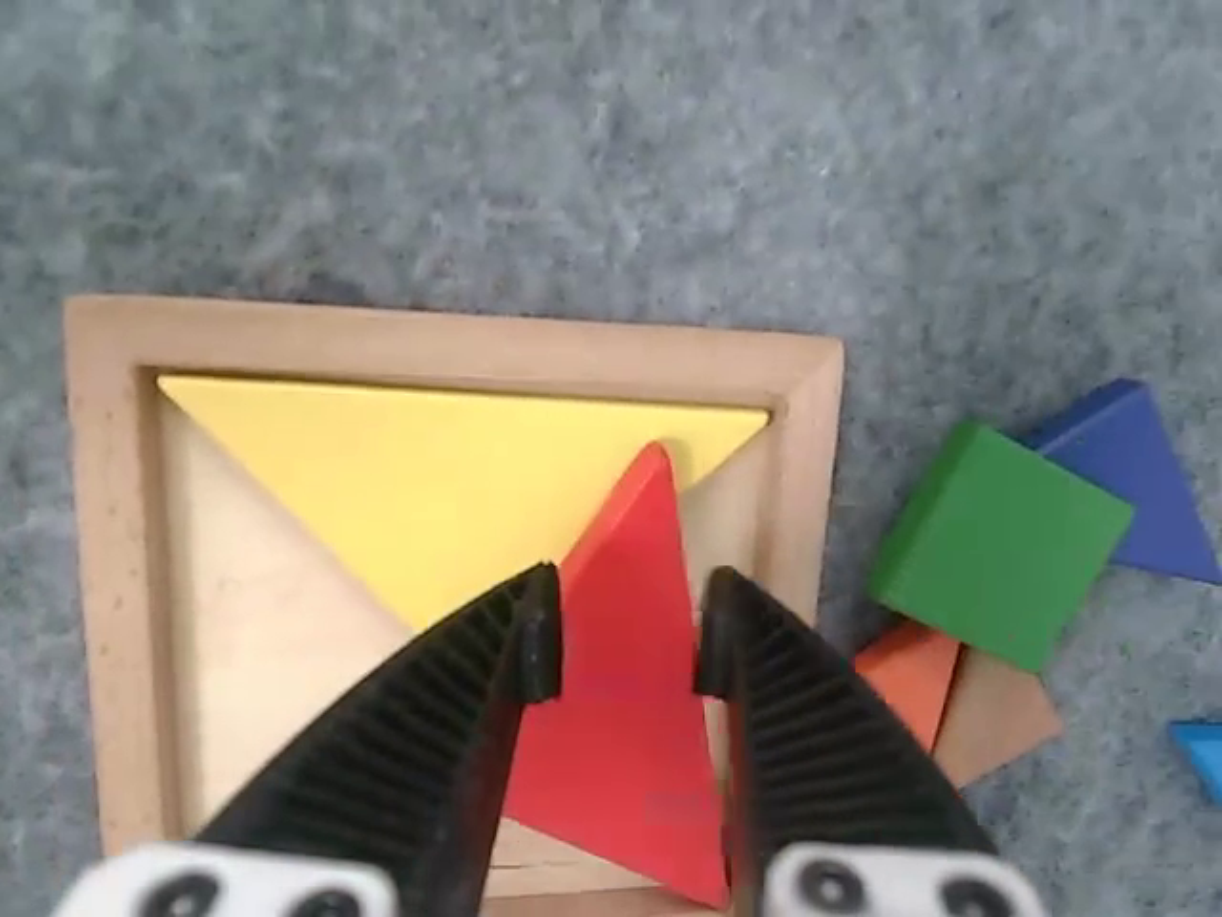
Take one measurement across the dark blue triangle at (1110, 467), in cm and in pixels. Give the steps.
Physical span ≈ 4.0 cm
Edges: (1077, 400), (1165, 576)
Span in pixels = √((1165 - 1077)² + (576 - 400)²) = 197 px
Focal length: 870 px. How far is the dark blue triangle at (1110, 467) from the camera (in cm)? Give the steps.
Distance from the camera = focal length × physical span / span in pixels = 870 × 4.0 / 197 = 17.7 cm
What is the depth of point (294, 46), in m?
0.133
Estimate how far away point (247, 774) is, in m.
0.156
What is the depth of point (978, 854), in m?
0.078
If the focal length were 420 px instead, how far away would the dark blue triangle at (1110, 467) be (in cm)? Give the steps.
Distance from the camera = focal length × physical span / span in pixels = 420 × 4.0 / 197 = 8.5 cm
